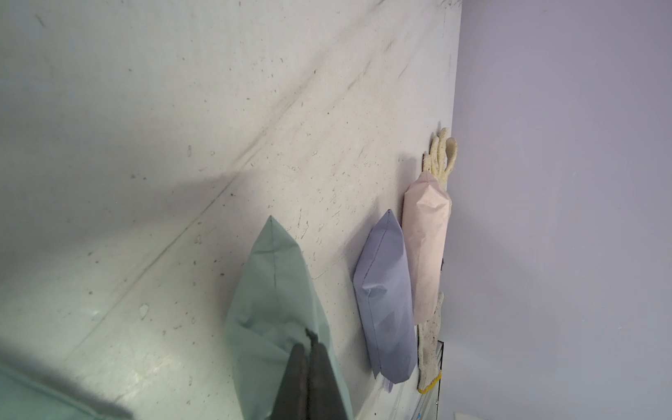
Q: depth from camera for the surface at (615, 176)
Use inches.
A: The depth is 18.8 in.
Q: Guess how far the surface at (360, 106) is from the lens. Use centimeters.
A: Looks like 23.2 cm.
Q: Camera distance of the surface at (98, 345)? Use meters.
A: 0.095 m from the camera.
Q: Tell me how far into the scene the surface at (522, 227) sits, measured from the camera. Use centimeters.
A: About 56.2 cm.
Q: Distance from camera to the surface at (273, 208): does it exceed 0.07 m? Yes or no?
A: yes
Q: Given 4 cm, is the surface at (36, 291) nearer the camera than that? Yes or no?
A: no
